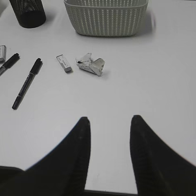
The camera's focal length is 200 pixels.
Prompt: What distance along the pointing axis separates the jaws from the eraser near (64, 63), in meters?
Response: Approx. 0.349 meters

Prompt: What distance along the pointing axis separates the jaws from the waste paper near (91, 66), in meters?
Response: Approx. 0.326 meters

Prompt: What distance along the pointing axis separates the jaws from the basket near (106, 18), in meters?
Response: Approx. 0.409 meters

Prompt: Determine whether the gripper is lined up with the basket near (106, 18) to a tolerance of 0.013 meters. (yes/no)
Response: No

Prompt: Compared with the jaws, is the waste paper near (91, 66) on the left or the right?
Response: Left

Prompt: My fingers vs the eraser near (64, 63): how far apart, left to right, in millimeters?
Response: 102 millimeters left

